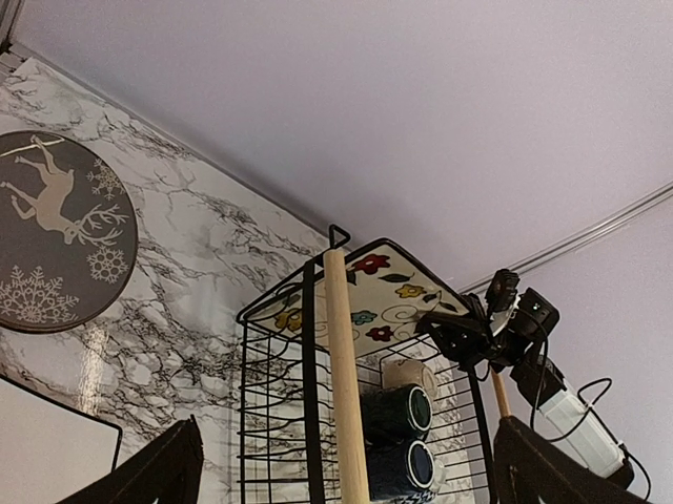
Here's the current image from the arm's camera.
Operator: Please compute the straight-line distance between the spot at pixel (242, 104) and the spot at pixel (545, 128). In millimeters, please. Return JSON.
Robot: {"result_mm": 520}
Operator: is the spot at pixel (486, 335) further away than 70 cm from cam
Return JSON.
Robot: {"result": false}
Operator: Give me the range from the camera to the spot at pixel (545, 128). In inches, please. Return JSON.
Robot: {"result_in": 21.5}
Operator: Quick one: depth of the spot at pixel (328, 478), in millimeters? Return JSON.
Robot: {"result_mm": 426}
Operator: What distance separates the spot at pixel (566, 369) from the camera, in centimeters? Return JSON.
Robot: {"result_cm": 75.9}
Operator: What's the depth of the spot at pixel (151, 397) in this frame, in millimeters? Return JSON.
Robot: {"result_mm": 300}
